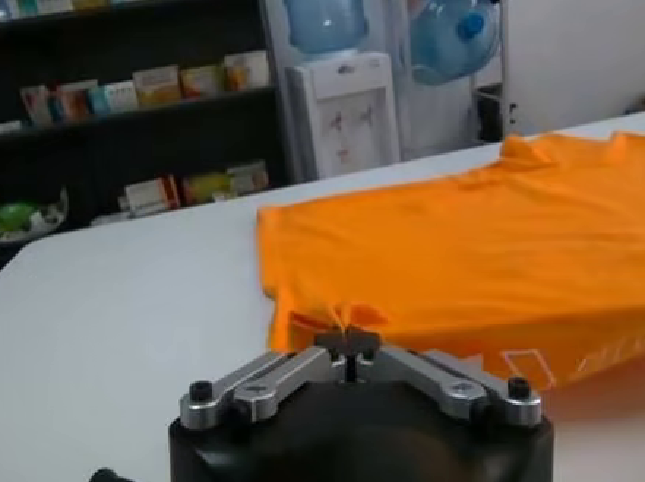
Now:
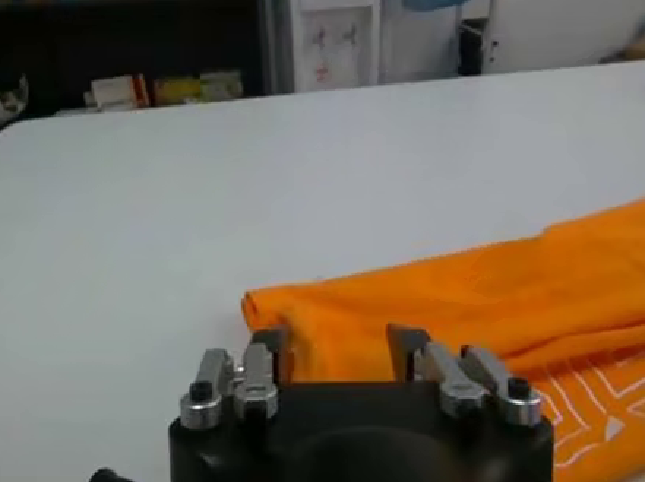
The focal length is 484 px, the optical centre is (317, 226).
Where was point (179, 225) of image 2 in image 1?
[177, 339]
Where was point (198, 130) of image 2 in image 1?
[207, 231]
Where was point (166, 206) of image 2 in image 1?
[166, 318]
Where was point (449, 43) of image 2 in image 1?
[467, 111]
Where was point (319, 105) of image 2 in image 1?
[330, 192]
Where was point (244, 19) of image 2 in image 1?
[264, 114]
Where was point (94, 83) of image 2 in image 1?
[127, 188]
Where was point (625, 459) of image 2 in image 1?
out of view
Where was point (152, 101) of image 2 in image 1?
[182, 199]
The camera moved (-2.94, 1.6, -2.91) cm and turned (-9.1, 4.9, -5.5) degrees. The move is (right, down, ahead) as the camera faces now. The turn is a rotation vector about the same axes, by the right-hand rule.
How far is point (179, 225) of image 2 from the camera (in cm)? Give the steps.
Same point in image 1: (177, 339)
Lens distortion: small
Corrected for the turn = (177, 339) rotated by (9.1, -4.9, 5.5) degrees = (128, 246)
Disparity in x = 128 - 179 = -51 px
Pixels from centre = 128 - 317 = -189 px
Depth = (focal length · move right - pixels from centre · move ahead) / disparity = (484 · (-2.94) - (-189) · (-2.91)) / (-51) = (-1422.96 - 549.99) / (-51) = -1972.95 / (-51) = 38.7 cm
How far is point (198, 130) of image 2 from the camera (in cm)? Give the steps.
Same point in image 1: (207, 231)
Lens distortion: small
Corrected for the turn = (207, 231) rotated by (9.1, -4.9, 5.5) degrees = (165, 140)
Disparity in x = 165 - 198 = -33 px
Pixels from centre = 165 - 317 = -152 px
Depth = (focal length · move right - pixels from centre · move ahead) / disparity = (484 · (-2.94) - (-152) · (-2.91)) / (-33) = (-1422.96 - 442.32) / (-33) = -1865.28 / (-33) = 56.5 cm
